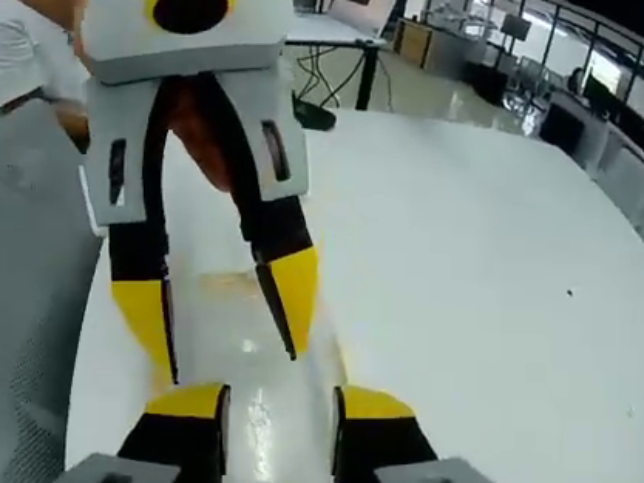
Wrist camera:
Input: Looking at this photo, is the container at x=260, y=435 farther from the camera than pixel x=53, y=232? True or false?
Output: False
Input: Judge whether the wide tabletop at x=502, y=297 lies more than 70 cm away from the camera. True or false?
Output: False
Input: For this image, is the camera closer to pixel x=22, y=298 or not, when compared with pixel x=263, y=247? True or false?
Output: False
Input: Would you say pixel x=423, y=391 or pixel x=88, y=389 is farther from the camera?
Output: pixel x=423, y=391
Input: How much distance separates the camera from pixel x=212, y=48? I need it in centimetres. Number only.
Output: 9.6
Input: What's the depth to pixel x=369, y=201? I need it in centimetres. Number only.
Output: 42.0
